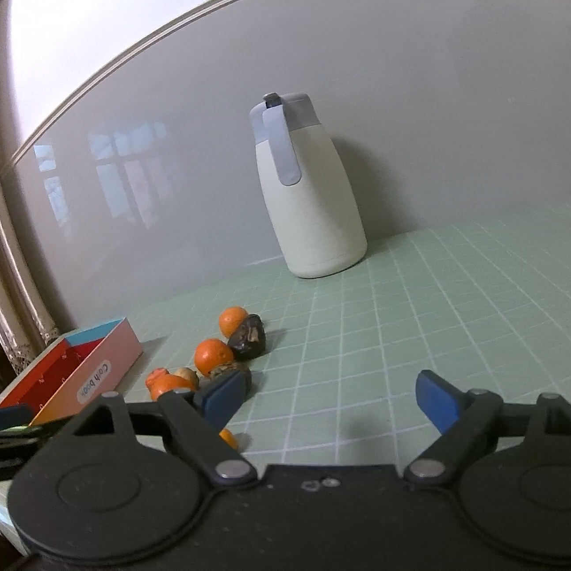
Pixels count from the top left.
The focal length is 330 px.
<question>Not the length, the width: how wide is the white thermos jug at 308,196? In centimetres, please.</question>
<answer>Width-wise, the white thermos jug at 308,196 comes in at 12 centimetres.</answer>
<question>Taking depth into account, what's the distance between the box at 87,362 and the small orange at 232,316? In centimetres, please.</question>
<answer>Between the box at 87,362 and the small orange at 232,316, the distance is 19 centimetres.</answer>
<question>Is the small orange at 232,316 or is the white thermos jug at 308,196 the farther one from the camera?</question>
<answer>Depth comparison of the small orange at 232,316 and the white thermos jug at 308,196: the farther is the white thermos jug.</answer>
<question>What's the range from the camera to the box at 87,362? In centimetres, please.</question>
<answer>The z-distance from the camera to the box at 87,362 is 30 centimetres.</answer>
